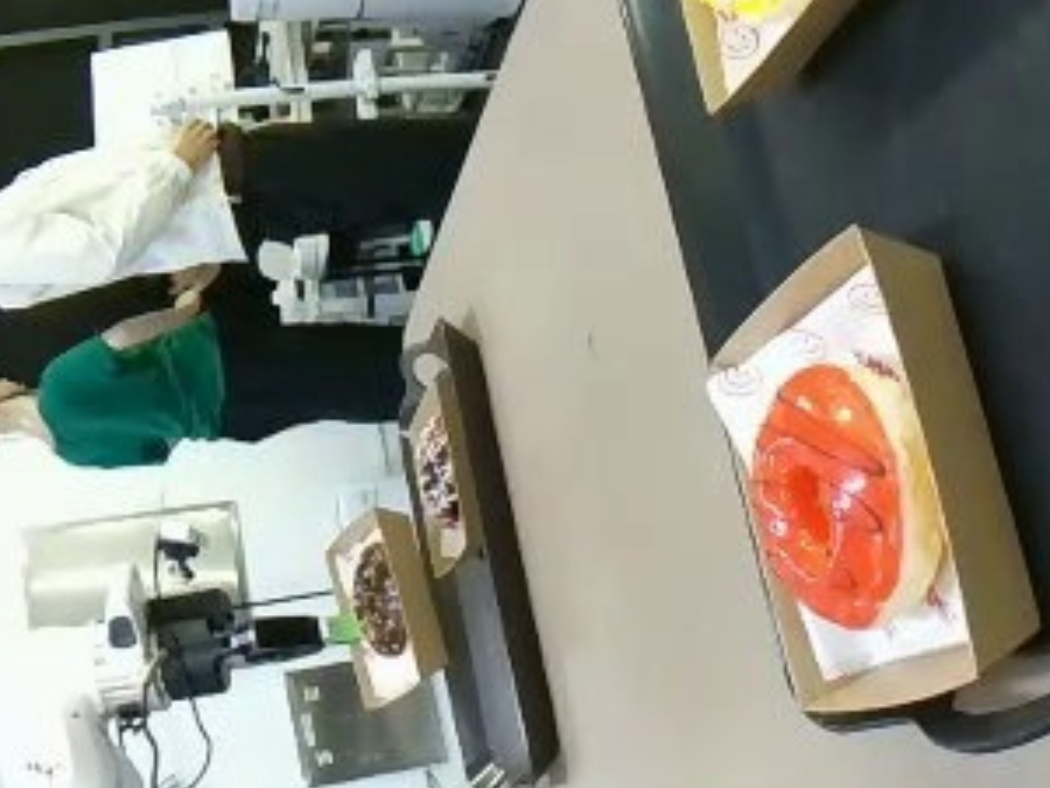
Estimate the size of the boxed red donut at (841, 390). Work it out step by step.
Real size ~ 14.8 cm
Edge pixels: (807, 263), (928, 695)
Size in the image = sqrt((928 - 807)**2 + (695 - 263)**2) = 449 px
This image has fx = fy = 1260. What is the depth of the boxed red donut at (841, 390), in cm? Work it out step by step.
Distance = focal length * real size / size in the image = 1260 * 14.8 / 449 = 41.5 cm
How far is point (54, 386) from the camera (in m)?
2.81
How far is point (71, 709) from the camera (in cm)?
97.0
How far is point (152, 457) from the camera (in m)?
3.10
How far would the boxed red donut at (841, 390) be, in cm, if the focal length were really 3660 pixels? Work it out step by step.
Distance = focal length * real size / size in the image = 3660 * 14.8 / 449 = 120.6 cm
